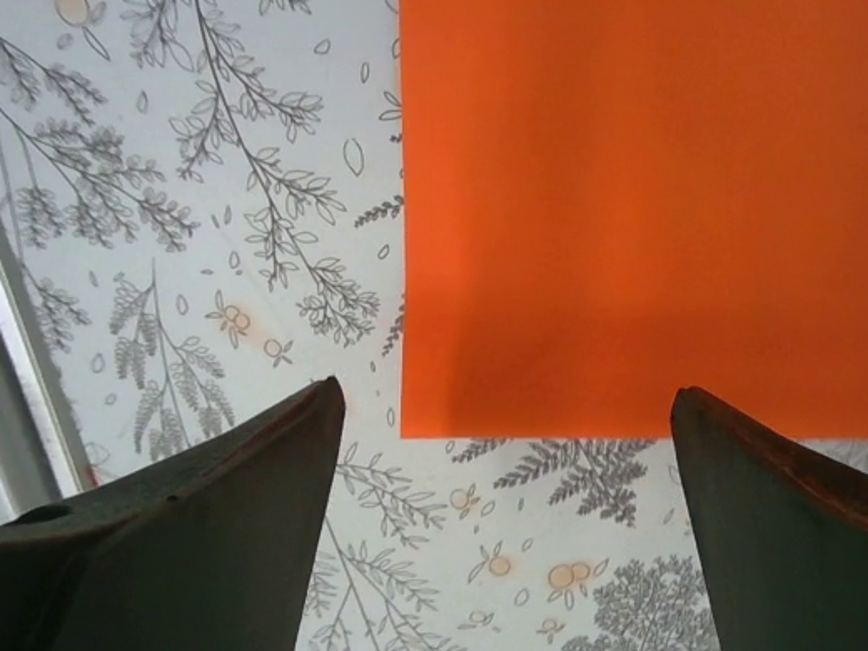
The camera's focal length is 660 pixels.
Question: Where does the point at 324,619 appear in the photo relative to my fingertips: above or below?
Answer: The point at 324,619 appears below the fingertips in the photo.

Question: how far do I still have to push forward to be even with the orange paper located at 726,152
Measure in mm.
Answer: That'd be 79 mm.

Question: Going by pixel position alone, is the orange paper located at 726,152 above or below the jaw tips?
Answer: In the image, the orange paper located at 726,152 is above the jaw tips.

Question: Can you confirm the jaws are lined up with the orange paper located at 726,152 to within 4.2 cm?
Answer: no

